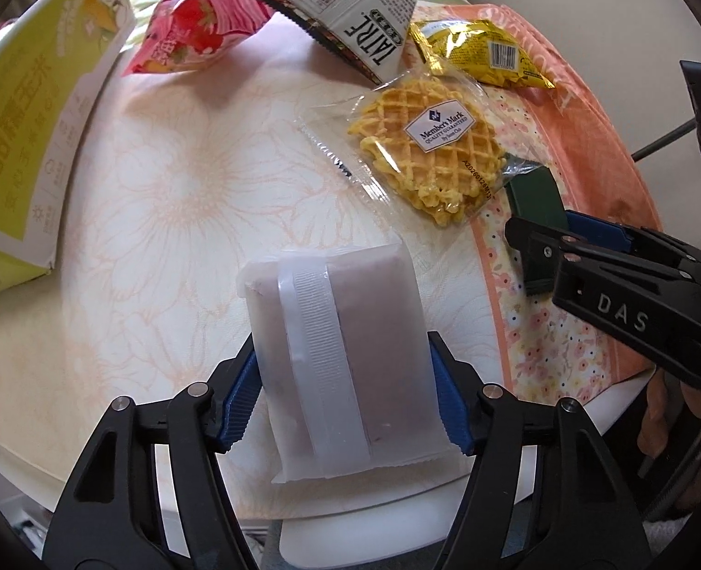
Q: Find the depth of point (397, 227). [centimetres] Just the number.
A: 14.2
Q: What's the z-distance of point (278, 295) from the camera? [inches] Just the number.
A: 3.9
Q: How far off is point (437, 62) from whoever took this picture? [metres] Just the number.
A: 0.165
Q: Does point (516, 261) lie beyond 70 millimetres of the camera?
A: yes
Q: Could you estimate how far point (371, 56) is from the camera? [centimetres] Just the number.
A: 13.4
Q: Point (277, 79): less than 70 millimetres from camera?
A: no
